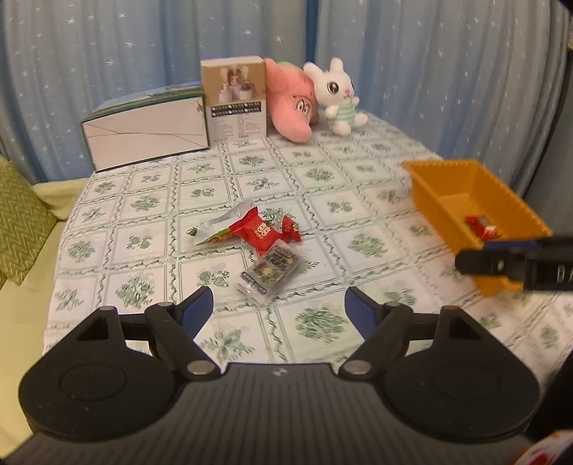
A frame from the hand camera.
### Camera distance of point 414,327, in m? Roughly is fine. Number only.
0.08

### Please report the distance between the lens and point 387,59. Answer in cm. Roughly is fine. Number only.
72

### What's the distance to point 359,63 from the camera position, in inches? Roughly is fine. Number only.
27

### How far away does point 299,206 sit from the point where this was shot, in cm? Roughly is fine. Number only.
40

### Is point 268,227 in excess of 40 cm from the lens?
no

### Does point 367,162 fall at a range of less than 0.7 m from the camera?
yes

